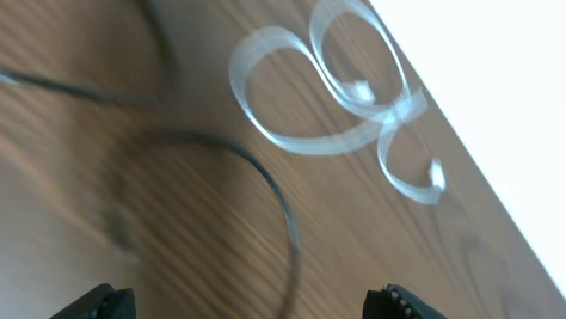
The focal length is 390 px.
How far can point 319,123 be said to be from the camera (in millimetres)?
359

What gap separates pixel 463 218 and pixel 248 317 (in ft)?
1.022

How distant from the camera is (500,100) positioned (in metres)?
0.424

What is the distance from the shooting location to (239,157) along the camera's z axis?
0.997 feet

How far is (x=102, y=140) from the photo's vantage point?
243mm

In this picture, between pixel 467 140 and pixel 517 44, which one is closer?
pixel 517 44

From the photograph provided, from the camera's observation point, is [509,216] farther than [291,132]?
Yes

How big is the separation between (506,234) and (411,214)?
8.02 inches

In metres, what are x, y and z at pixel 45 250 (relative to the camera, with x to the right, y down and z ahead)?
(-0.140, 0.054, 0.216)

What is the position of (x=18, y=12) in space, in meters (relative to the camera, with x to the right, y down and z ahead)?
(-0.161, -0.089, 0.224)

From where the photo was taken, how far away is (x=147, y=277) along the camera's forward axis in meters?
0.249

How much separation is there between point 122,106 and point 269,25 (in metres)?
0.150

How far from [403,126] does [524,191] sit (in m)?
0.193

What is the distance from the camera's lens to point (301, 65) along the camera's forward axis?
35.5 cm

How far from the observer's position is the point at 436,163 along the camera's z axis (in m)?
0.461

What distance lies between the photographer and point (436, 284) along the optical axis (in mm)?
433

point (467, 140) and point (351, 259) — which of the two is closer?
point (351, 259)

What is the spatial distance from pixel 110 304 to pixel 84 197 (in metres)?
0.169

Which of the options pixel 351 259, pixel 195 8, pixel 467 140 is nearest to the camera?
pixel 195 8

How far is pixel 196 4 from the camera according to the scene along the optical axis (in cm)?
29.8

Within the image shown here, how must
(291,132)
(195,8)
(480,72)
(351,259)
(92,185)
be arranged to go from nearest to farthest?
(92,185), (195,8), (291,132), (351,259), (480,72)

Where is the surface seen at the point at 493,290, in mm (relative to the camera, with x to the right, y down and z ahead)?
(263, 165, 501)

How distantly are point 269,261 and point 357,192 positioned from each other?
0.118 metres
